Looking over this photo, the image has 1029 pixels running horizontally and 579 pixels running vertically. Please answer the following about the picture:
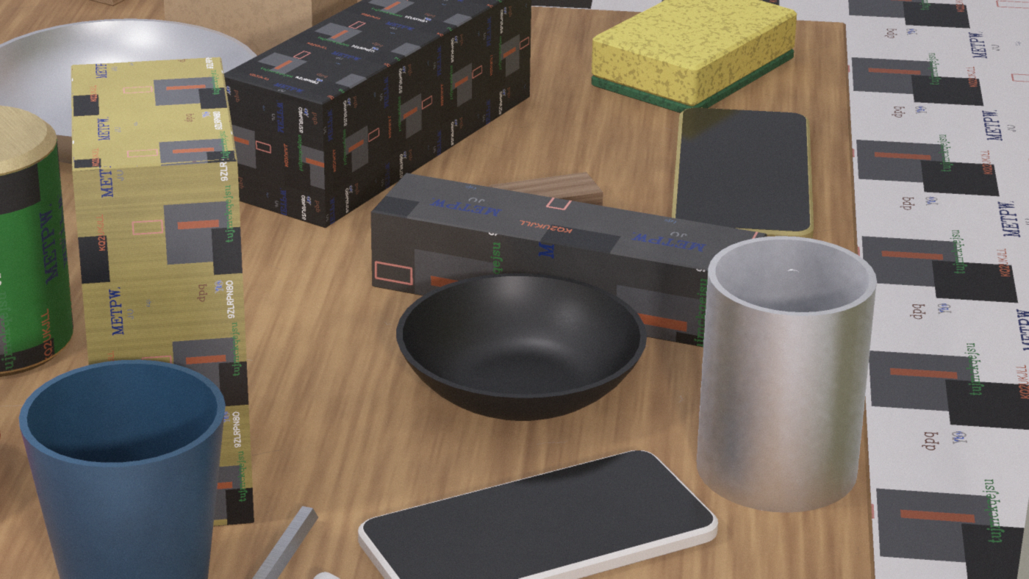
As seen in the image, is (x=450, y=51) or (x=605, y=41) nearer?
(x=450, y=51)

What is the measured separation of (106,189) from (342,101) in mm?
320

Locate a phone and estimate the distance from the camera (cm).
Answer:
(545, 524), 98.5 cm

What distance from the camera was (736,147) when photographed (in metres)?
1.314

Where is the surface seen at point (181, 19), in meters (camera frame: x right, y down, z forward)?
(-0.201, -0.164, 1.423)

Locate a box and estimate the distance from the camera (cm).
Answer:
[550, 241], 113.5 cm

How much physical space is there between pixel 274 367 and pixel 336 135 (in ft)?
0.531

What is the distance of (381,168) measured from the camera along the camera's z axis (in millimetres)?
1268

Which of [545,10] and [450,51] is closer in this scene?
[450,51]

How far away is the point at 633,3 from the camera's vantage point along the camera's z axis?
323.4 cm

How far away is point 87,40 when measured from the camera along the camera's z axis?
138.0cm

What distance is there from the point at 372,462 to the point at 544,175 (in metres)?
0.303

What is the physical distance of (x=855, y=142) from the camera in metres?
2.848

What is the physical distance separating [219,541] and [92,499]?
115 mm

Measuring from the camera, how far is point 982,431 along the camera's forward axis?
2.272 meters

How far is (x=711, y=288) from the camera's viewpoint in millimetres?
989

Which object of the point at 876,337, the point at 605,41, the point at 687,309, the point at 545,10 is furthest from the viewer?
the point at 876,337

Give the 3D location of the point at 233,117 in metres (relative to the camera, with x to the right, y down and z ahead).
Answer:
(-0.148, -0.091, 1.240)

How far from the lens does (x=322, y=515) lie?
1.003 metres
